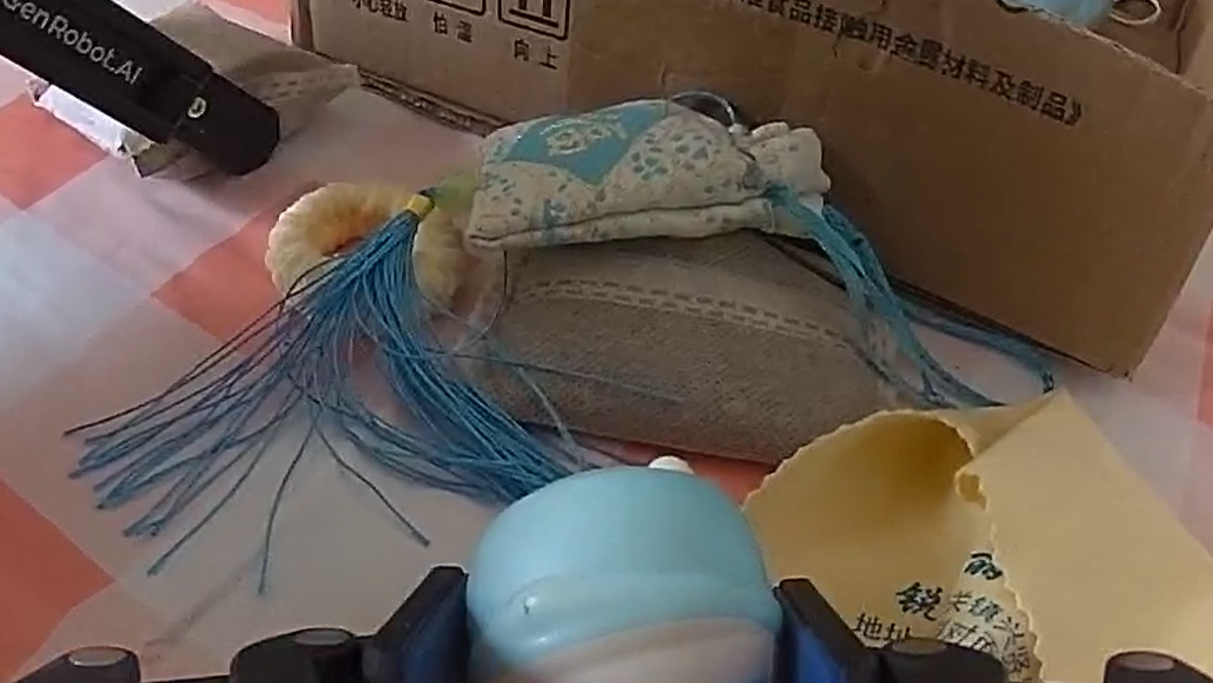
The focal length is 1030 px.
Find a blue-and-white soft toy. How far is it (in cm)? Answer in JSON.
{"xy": [625, 610], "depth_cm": 11.7}
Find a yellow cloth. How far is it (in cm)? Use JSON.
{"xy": [1000, 530], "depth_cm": 16.0}
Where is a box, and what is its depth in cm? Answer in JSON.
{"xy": [1039, 173], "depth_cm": 20.5}
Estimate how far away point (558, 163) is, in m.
0.207
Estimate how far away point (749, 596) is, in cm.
12.2
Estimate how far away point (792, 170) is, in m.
0.211
